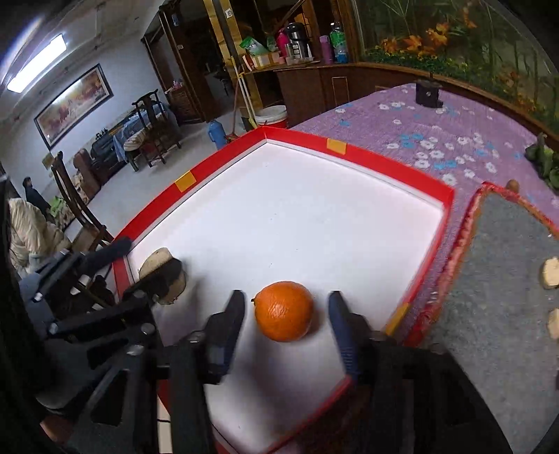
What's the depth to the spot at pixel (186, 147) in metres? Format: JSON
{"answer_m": 2.56}
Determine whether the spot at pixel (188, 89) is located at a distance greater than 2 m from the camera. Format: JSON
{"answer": true}
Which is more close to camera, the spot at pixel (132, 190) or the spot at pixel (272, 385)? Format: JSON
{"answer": "spot at pixel (272, 385)"}
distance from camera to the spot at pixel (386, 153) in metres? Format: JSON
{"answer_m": 0.25}
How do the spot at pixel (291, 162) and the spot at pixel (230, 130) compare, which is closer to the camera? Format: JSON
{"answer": "spot at pixel (291, 162)"}
